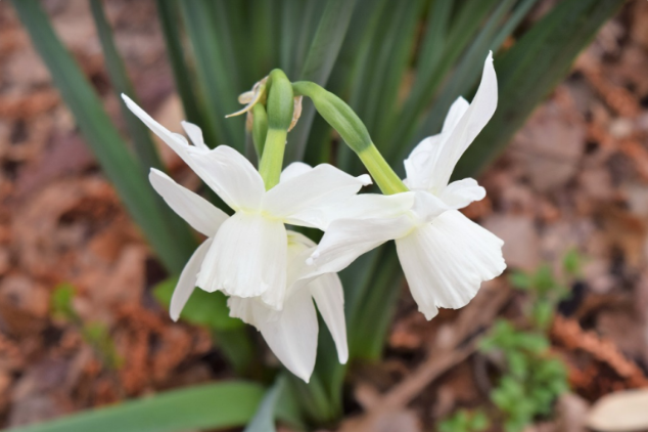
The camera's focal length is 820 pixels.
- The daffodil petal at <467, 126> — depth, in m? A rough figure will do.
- 0.18 m
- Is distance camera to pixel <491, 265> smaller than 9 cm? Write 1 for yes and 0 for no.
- 0
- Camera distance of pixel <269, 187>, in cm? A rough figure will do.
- 18 cm
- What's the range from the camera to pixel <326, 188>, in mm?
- 173 mm
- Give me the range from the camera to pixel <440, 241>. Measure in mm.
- 177 mm
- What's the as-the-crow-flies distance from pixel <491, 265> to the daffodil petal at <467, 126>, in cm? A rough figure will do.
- 3 cm
